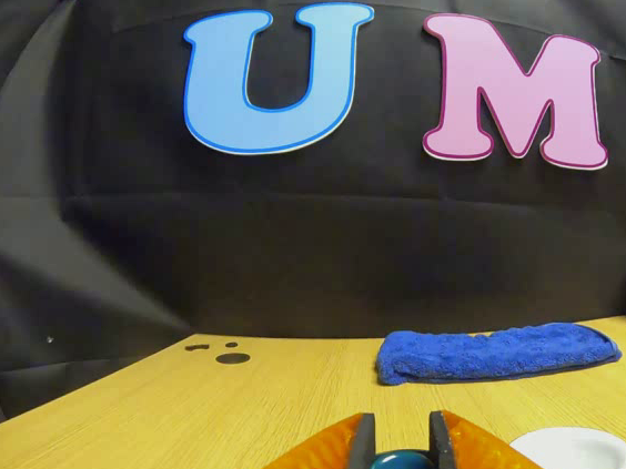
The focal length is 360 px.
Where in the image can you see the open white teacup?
[574,456]

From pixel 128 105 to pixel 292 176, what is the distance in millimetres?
362

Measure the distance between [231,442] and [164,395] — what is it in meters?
0.15

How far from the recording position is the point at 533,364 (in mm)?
361

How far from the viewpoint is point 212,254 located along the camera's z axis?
0.61 metres

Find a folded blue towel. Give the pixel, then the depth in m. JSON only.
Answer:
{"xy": [497, 350], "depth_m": 0.427}

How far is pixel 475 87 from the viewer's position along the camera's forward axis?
503 mm

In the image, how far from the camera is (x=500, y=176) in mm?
531

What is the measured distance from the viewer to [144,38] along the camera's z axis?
542 millimetres

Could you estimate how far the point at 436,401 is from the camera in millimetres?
337

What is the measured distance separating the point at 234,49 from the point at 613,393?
0.78 meters

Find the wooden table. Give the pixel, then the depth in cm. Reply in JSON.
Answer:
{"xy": [159, 411], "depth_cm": 31.9}

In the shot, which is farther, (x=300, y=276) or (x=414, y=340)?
(x=300, y=276)

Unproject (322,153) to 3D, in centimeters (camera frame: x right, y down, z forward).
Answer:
(1.1, -14.6, 55.4)

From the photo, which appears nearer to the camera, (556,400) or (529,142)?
(556,400)

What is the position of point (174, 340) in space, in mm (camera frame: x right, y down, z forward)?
(-289, 231, 650)

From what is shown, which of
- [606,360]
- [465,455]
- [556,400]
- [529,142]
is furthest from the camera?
[529,142]

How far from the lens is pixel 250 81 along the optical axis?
53.9cm

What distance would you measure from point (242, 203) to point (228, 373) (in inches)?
11.89

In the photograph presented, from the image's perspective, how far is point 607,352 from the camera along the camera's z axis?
0.33 metres
